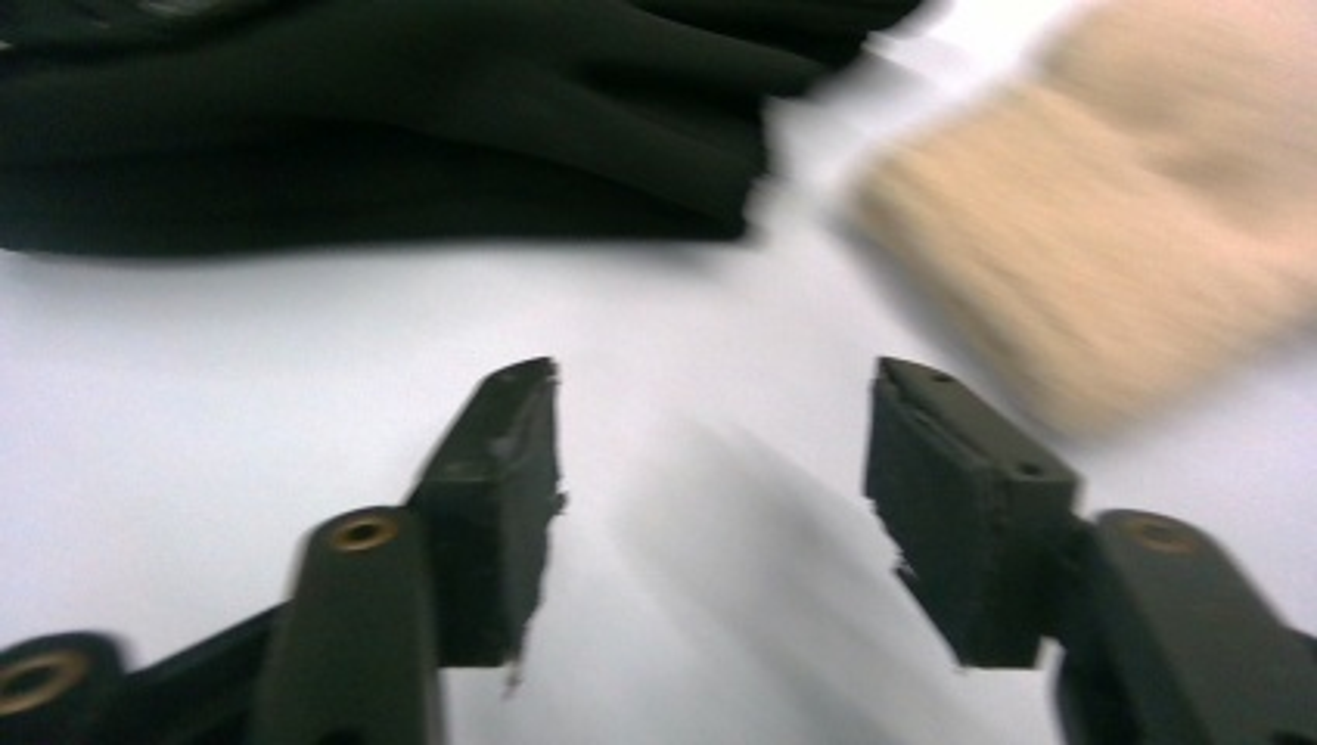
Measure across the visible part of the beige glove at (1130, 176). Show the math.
Physical size ≈ 7.8 cm
Opposite edges: (1040, 53), (1257, 348)
Apparent size = √((1257 − 1040)² + (348 − 53)²) = 366 px
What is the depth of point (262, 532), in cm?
12.9
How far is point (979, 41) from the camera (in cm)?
19.9
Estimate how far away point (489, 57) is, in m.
0.130
